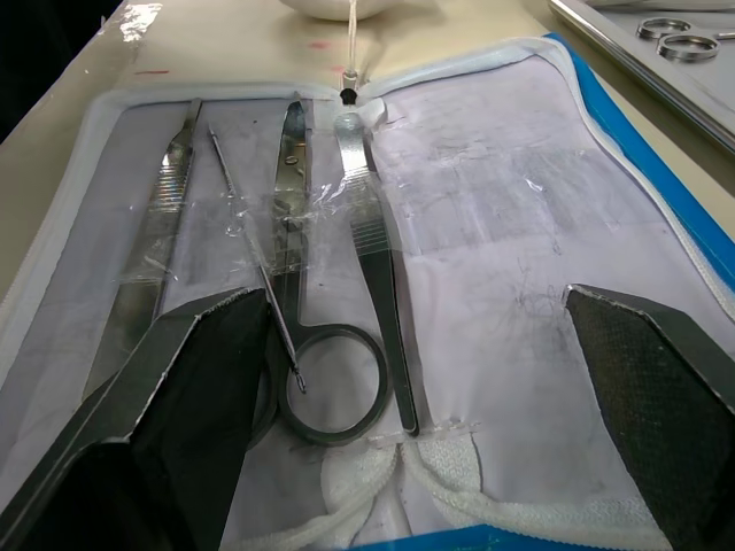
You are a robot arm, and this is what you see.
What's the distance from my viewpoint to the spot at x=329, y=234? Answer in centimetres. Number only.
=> 12.1
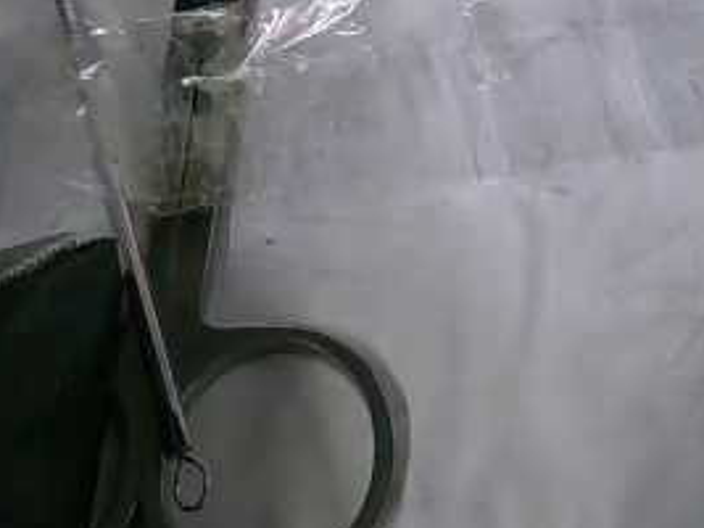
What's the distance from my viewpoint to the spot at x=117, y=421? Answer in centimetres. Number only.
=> 9.9
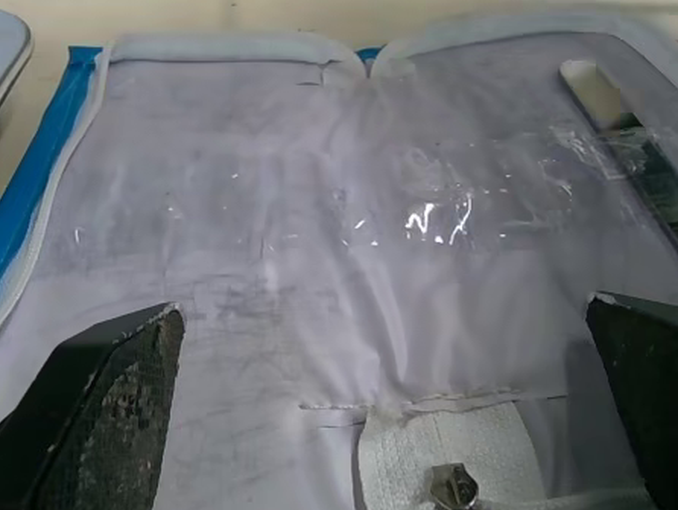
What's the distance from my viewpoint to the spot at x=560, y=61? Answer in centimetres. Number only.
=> 18.0
